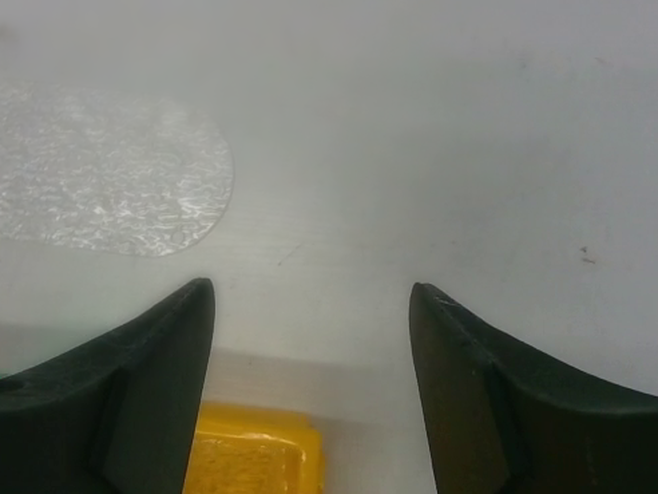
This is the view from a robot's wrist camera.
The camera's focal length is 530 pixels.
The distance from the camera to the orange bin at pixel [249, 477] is 27.9 cm.
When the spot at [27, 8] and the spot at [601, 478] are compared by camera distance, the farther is the spot at [27, 8].
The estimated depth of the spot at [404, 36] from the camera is 37.3 cm.
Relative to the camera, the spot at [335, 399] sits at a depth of 35.3 cm.
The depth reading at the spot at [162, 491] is 10.2 cm.
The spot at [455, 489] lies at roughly 10.5 cm from the camera.
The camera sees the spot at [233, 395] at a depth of 35.5 cm.
